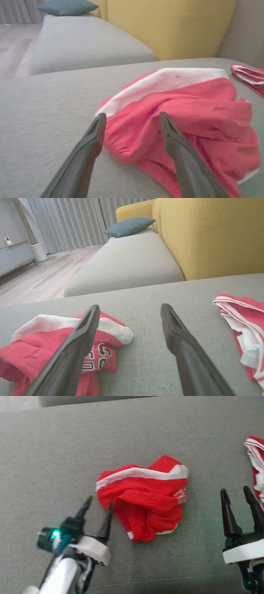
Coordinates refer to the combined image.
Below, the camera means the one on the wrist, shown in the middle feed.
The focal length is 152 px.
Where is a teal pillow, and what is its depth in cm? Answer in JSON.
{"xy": [129, 226], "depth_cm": 161.9}
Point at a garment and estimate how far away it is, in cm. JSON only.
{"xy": [11, 358], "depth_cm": 18.4}
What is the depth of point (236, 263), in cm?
50.9
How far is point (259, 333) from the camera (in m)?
0.188
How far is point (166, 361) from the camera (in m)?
0.224
